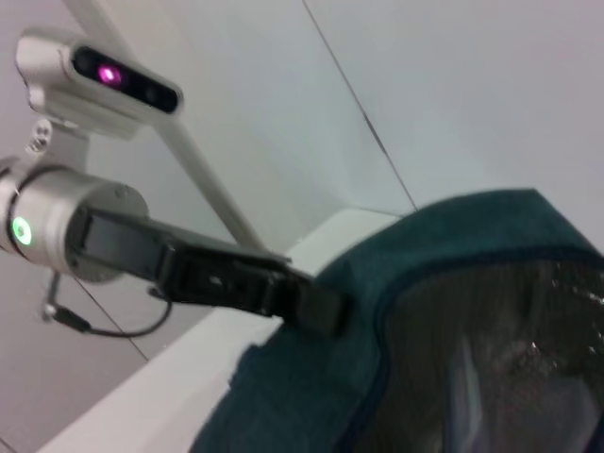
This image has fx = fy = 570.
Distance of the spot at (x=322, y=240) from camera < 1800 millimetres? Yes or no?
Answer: Yes.
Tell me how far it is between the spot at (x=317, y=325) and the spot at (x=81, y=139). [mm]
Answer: ~197 millimetres.
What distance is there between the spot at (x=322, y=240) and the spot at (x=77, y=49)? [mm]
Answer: ~510 millimetres.
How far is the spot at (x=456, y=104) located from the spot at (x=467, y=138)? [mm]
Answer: ~35 millimetres.
